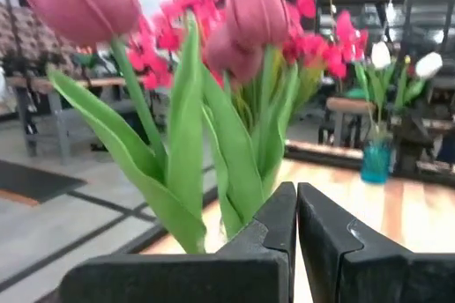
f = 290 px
(1) In a mirrored, selfie-style preview of this shot, which way from the maroon tulip located at (257, 17) is the long green leaf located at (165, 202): right or left?
a: left
b: right
Solution: b
(2) Trimming the picture from its right side, which would disappear sooner: the maroon tulip located at (257, 17) or the white tulip located at (429, 64)?
a: the white tulip
b: the maroon tulip
Solution: a
(3) Is the claim 'the white tulip located at (429, 64) is nearer the camera than the long green leaf' true?
a: no
b: yes
Solution: a
(4) Which is horizontally closer to the left edge of the image, the white tulip located at (429, 64) or the long green leaf?
a: the long green leaf
b: the white tulip
Solution: a
(5) Of the two sideways gaps around the blue vase, is the gap to the left border the larger one?
a: yes
b: no
Solution: a
